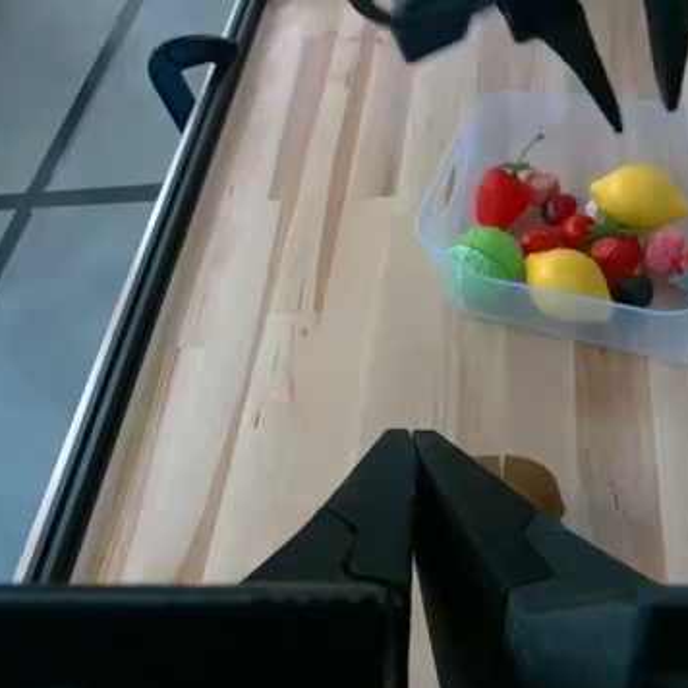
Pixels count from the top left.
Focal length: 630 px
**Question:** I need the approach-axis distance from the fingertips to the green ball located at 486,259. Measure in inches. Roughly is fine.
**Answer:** 12 inches

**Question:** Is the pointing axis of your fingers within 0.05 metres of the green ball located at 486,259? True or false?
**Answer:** false

